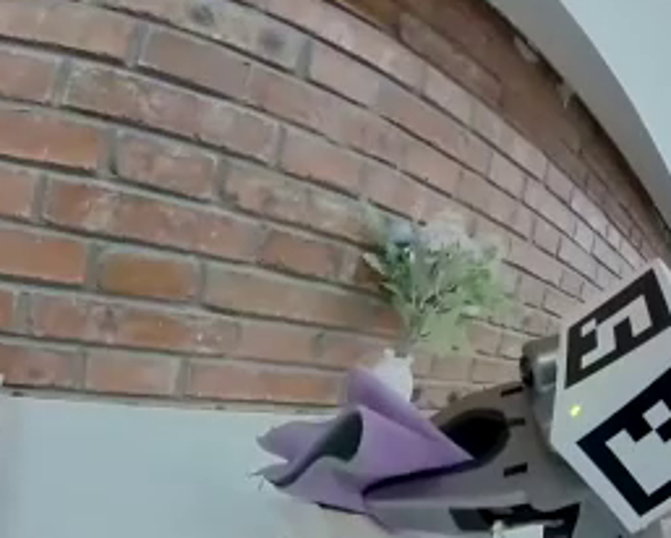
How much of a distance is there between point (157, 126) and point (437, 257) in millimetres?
346

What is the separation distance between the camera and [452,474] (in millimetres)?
186

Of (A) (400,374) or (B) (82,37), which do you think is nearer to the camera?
(B) (82,37)

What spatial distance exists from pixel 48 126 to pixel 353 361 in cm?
48.4

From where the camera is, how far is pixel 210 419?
43.1 centimetres

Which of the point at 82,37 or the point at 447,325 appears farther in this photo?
the point at 447,325

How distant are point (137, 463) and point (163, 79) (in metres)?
0.390

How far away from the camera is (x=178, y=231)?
1.361 feet

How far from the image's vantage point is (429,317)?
19.64 inches

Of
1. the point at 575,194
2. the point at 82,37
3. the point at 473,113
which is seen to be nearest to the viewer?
the point at 82,37

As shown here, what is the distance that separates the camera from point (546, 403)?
175 mm

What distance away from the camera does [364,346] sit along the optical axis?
1.901 ft

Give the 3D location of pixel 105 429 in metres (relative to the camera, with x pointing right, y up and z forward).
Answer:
(-0.231, -0.156, 0.331)

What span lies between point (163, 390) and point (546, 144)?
81.9cm

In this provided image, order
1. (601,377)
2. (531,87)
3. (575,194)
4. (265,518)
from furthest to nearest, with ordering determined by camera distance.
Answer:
(575,194) → (531,87) → (265,518) → (601,377)

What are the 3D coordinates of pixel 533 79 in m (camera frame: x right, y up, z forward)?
(0.378, 0.369, 0.723)

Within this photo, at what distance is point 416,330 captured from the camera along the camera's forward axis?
49.9 centimetres

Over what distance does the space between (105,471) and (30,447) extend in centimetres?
7.6

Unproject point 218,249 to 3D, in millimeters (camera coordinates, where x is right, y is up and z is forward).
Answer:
(-133, 25, 442)

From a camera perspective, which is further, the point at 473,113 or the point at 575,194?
the point at 575,194

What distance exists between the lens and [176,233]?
1.359 feet

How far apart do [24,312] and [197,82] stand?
0.306 m

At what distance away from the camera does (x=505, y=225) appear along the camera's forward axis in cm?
72.5
